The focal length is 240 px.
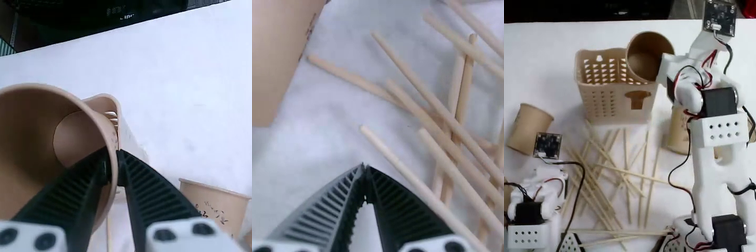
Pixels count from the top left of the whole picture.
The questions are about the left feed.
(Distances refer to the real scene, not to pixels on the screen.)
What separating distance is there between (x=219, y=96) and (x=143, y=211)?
0.293 metres

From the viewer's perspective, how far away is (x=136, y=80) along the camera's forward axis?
39.2 centimetres

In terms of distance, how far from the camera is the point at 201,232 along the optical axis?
0.256ft

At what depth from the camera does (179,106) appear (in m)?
0.353

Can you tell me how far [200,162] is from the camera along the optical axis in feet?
1.026

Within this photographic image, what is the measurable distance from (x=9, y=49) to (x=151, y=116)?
1026 mm

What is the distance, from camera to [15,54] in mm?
499

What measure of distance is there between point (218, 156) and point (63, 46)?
1.154 feet

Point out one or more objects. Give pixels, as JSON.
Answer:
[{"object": "brown paper cup", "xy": [12, 147]}]

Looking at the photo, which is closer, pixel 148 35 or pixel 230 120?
pixel 230 120

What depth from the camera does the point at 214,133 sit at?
0.323m

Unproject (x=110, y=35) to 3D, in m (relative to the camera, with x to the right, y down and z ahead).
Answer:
(-0.029, -0.169, 0.447)

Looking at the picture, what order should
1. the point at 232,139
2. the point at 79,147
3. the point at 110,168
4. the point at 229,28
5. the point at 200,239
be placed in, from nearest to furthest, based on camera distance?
1. the point at 200,239
2. the point at 110,168
3. the point at 79,147
4. the point at 232,139
5. the point at 229,28

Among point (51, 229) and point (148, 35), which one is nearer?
point (51, 229)

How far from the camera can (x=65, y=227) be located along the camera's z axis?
0.268 ft

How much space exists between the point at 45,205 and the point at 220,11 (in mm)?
425

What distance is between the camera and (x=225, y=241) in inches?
2.87

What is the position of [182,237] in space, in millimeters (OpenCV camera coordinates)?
(18, 35, 73)
